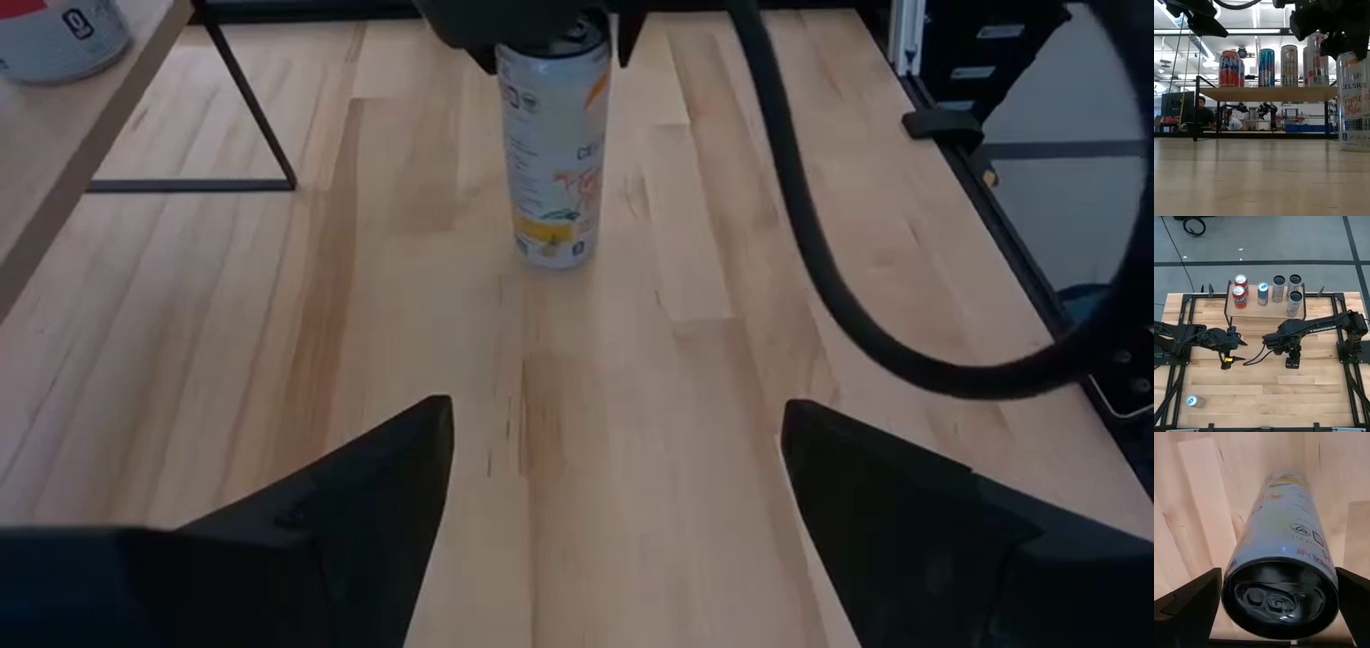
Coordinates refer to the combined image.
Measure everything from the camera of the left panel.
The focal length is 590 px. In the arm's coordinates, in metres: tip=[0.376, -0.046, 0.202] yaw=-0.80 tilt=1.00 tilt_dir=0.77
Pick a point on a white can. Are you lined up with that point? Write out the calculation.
White can: at (552, 163)
Going straight down, the gripper lands at: (601, 635)
Gap right in the picture ~ -0.026 m
Gap up in the picture ~ 0.208 m
Picture right, in the arm's axes = (cos(yaw), sin(yaw)) = (cos(-0.80), sin(-0.80)) = (0.697, -0.717)
Picture up, in the arm's axes = (-sin(yaw), cos(yaw)) = (0.717, 0.697)
Move = gap right * picture right + gap up * picture up = -0.026 * (0.697, -0.717) + 0.208 * (0.717, 0.697) = (0.131, 0.164) m
Target = tip + move = (0.376, -0.046) + (0.131, 0.164) = (0.507, 0.118) m
Distance to move = sqrt(0.131**2 + 0.164**2) = 0.210 m
Lined up (within 0.02 m)? 0.210 >= 0.02, so no
